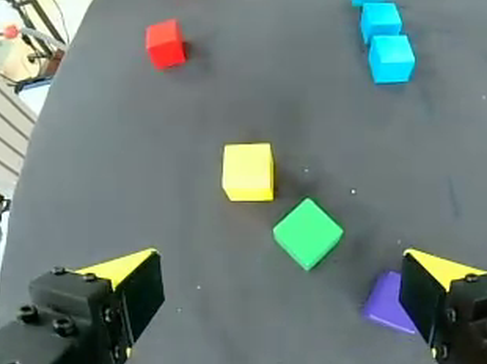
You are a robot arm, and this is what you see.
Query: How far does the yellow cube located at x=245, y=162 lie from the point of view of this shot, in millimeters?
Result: 210 millimeters
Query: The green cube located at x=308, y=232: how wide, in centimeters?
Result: 3.3 centimeters
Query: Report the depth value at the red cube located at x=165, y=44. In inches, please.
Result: 10.7 inches
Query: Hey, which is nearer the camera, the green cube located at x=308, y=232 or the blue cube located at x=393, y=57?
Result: the green cube
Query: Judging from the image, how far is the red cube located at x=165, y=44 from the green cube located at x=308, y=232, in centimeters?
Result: 20.3 centimeters
